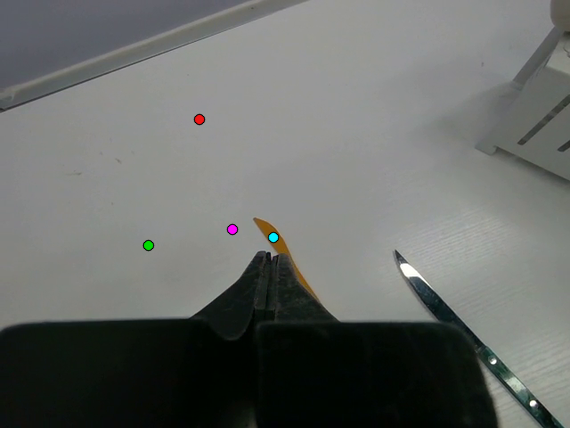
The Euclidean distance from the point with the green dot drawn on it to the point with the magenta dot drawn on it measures nine centimetres.
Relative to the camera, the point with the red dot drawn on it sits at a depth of forty-three centimetres.
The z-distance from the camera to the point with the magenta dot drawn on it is thirty-eight centimetres.
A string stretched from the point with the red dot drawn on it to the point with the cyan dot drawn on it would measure eighteen centimetres.
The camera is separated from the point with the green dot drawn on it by thirty-eight centimetres.
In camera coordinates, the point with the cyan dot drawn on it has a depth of thirty-eight centimetres.
